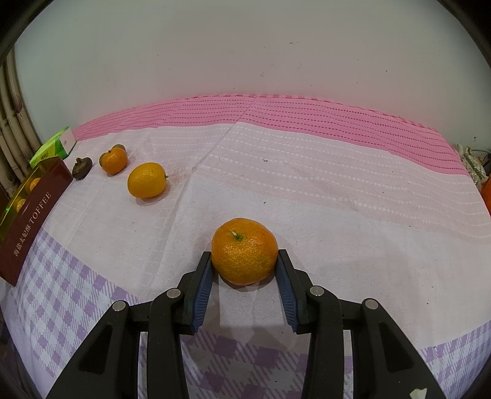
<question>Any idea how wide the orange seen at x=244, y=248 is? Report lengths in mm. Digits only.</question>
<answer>38</answer>
